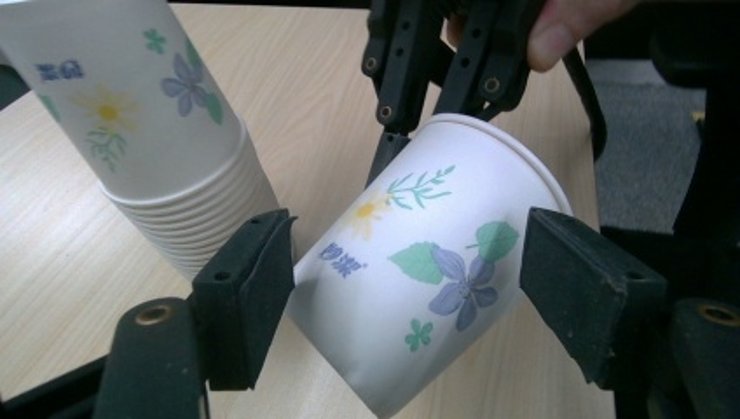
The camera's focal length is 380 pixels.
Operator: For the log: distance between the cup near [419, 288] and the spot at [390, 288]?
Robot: 0.008 m
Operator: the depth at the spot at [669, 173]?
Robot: 1.036 m
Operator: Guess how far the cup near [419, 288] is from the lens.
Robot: 0.097 m
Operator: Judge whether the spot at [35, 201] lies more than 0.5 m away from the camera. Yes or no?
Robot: No
